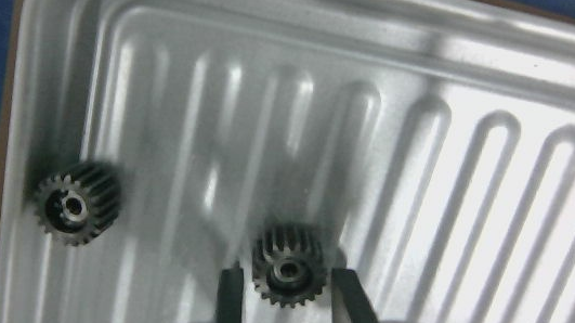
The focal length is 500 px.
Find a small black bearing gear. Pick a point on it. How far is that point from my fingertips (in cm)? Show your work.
Where the fingertips would meet: at (287, 300), depth: about 16.0 cm
Small black bearing gear: at (289, 273), depth: about 14.7 cm
Ahead = object depth - fingertip depth = 14.7 - 16.0 = -1.3 cm
Right of the fingertips: about 0.0 cm
Down from the fingertips: about -1.3 cm
Distance = sqrt(ahead^2 + right^2 + down^2) = sqrt((-1.3)^2 + 0.0^2 + (-1.3)^2) = 1.8 cm
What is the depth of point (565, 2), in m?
0.13
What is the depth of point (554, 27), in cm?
12.9
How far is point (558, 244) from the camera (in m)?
0.15
